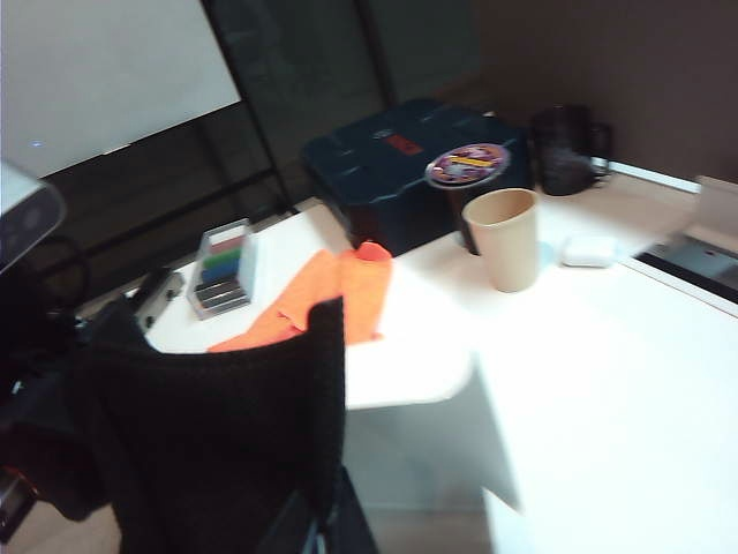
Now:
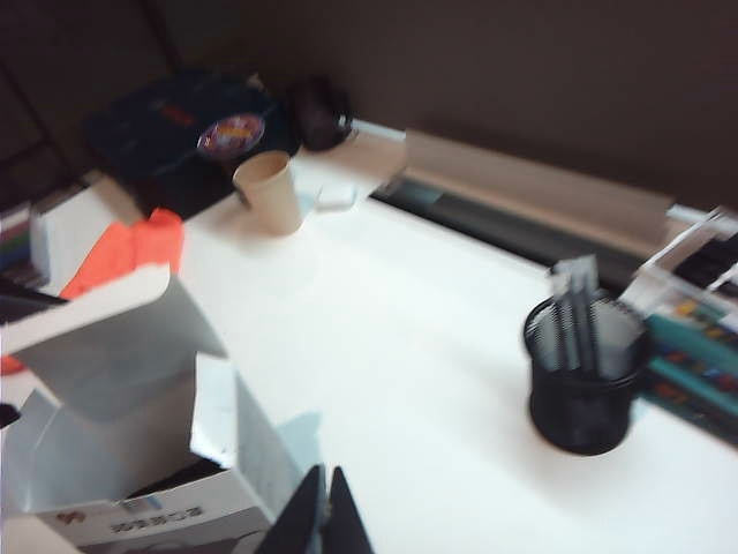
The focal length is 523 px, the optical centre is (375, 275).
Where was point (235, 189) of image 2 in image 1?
[459, 229]
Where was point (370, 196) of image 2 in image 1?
[635, 257]
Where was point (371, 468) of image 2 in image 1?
out of view
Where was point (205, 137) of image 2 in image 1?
[434, 167]
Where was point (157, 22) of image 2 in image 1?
[384, 69]
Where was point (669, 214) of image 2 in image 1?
out of view
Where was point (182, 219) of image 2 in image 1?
[393, 255]
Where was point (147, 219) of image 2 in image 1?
[355, 250]
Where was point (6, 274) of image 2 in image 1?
[212, 288]
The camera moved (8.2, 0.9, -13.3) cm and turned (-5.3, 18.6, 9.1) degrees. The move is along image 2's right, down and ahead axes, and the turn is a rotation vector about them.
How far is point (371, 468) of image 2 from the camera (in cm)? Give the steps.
Match in image 1: out of view, so can't triangulate
Depth by eye ~ 45.2 cm
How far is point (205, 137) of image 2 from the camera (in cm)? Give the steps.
Match in image 1: (434, 167)
Lens distortion: small
With the camera's turn undone = (434, 167) rotated by (5.3, -18.6, -9.1) degrees = (239, 118)
Shift in x = 239 - 205 = 34 px
Pixels from centre = 239 - 375 = -136 px
Depth = (focal length * move right - pixels from centre * move ahead) / shift = (523 * 8.2 - (-136) * (-13.3)) / 34 = (4288.6 - 1808.8) / 34 = 2479.8 / 34 = 72.9 cm
